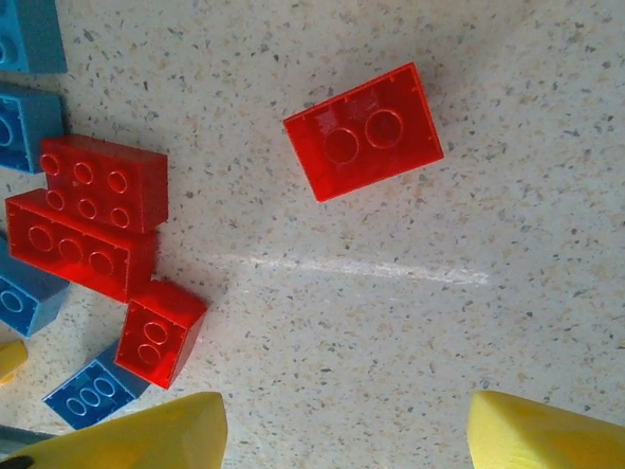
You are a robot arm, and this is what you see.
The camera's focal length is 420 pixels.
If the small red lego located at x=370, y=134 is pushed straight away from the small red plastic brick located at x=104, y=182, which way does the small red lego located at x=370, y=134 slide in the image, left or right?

right

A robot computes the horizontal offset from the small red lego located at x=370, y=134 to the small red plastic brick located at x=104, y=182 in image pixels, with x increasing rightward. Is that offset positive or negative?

negative

